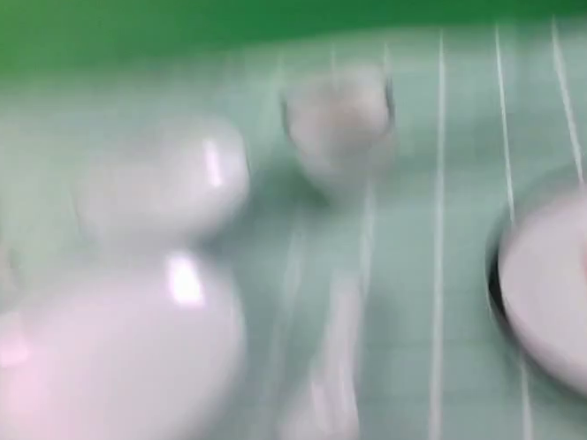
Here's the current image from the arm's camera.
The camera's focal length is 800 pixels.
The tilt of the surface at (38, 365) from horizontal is 8 degrees.
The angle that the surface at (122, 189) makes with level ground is 2 degrees.
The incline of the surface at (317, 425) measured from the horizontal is 2 degrees.
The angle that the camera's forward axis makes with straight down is 46 degrees.
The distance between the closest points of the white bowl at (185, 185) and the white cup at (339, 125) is 0.032 m.
